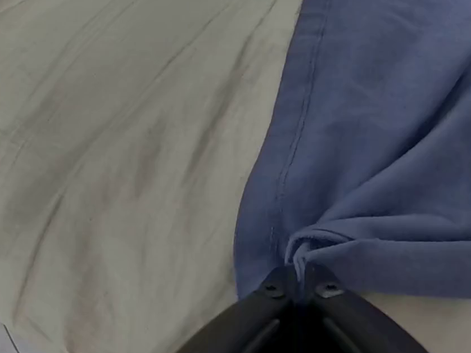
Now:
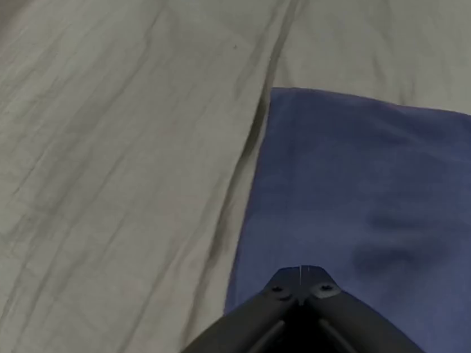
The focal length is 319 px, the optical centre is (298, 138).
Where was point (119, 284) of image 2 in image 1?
out of view
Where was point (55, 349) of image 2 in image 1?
[136, 38]
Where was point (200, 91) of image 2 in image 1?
out of view
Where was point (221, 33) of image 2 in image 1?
out of view
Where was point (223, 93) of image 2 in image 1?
out of view
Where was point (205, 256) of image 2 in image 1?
out of view
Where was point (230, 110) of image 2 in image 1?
out of view
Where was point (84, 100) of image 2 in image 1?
out of view
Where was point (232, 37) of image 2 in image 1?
out of view
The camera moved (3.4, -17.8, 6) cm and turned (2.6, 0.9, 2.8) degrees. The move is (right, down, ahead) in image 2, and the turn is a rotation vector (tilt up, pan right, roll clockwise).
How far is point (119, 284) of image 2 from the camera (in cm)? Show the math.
Match in image 1: out of view, so can't triangulate
Depth ~ 15.4 cm
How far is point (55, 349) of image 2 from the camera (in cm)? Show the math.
Match in image 1: (136, 38)
Lens distortion: too large to triangulate
Depth ~ 12.6 cm
